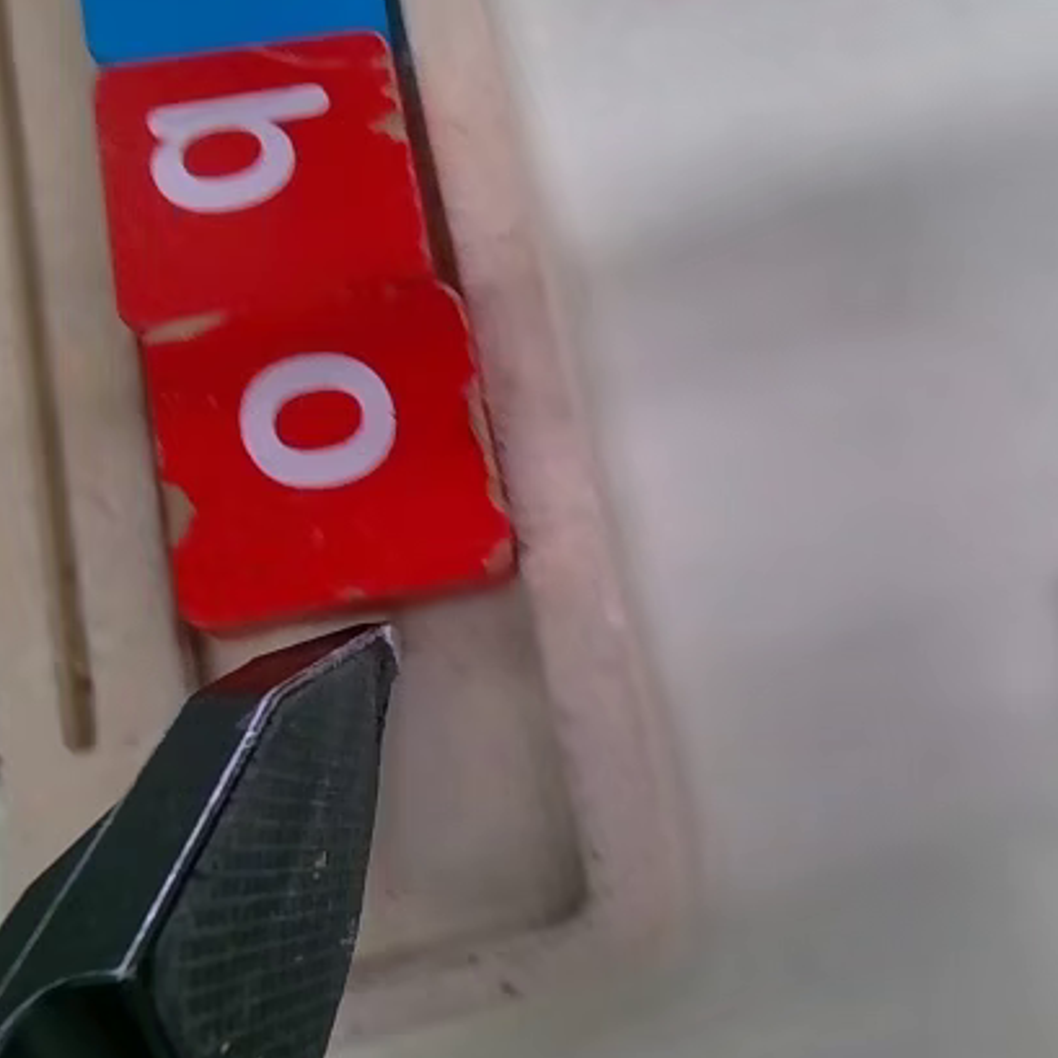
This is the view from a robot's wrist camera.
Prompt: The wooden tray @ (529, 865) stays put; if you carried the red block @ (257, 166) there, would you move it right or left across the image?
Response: right

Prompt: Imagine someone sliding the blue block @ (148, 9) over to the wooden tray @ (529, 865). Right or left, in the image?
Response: right

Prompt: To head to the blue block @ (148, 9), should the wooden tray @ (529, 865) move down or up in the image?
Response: up

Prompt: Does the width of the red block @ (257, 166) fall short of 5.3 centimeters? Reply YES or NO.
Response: YES

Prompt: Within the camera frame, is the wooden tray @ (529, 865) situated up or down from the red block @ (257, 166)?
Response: down

